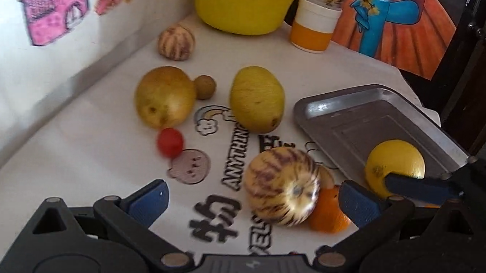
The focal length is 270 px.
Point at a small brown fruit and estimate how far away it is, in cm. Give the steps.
Location: (205, 86)
Endpoints: (203, 75), (208, 99)
Size in the image = √((208 - 203)² + (99 - 75)²) = 25 px
Physical size ≈ 2.6 cm
Distance = focal length × physical size / size in the image = 270 × 2.6 / 25 = 28.1 cm
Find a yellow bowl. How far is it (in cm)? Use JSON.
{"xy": [240, 6], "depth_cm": 39.5}
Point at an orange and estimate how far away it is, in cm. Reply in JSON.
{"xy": [329, 213], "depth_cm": 17.0}
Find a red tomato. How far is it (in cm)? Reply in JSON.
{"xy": [170, 141], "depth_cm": 19.8}
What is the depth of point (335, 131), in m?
0.285
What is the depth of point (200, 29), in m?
0.444
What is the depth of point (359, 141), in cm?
27.8
